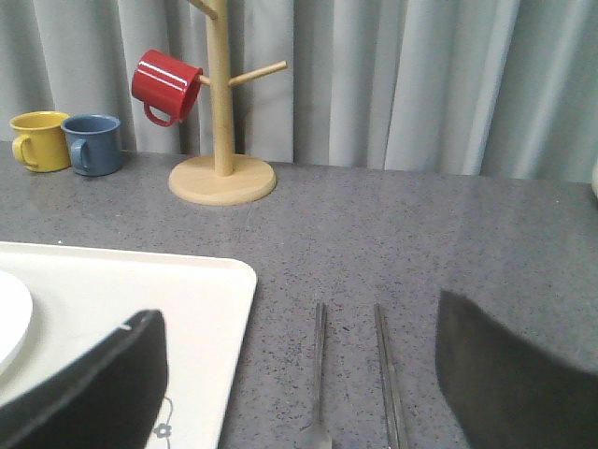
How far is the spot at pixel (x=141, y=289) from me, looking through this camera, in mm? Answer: 444 millimeters
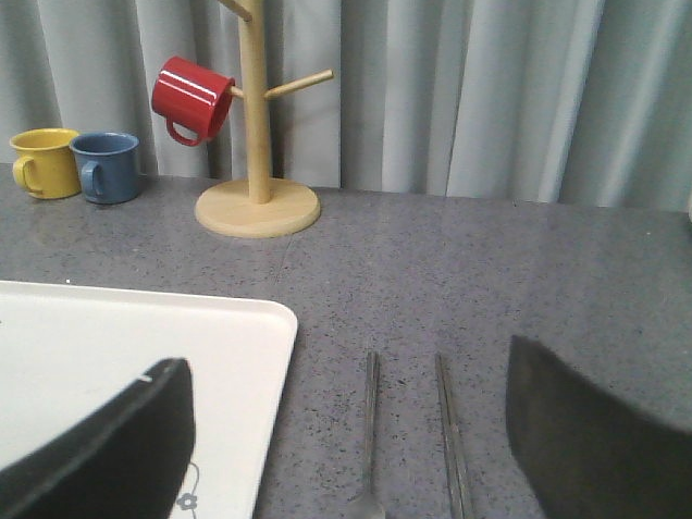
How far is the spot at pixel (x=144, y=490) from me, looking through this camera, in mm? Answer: 92 millimeters
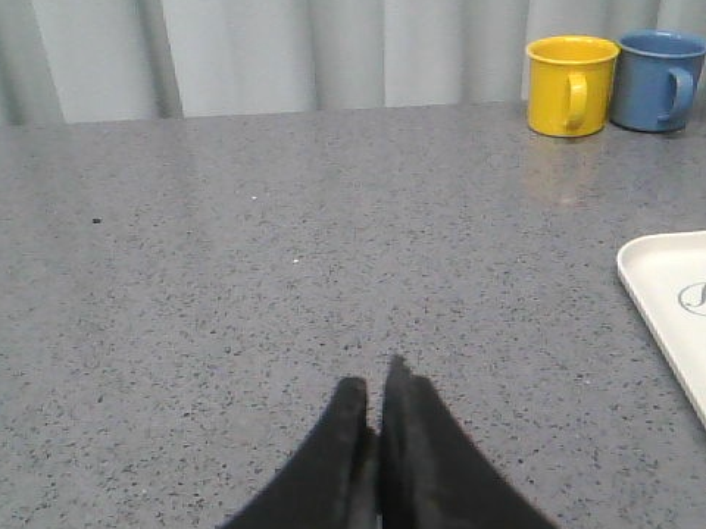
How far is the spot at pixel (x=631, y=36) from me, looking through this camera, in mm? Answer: 625 millimeters
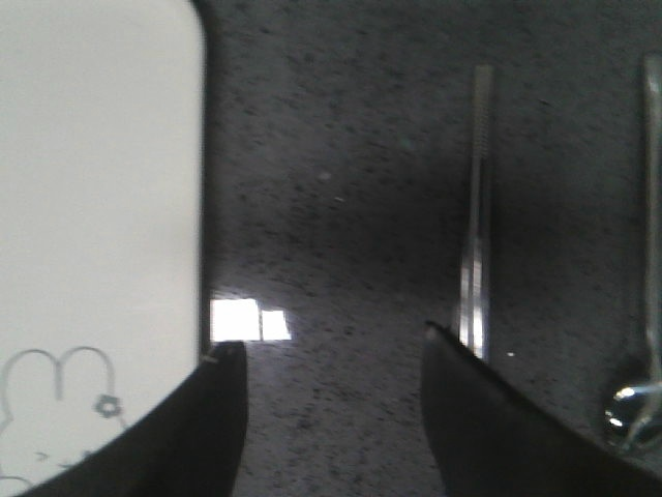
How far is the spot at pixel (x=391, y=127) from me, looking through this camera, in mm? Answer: 222 millimeters
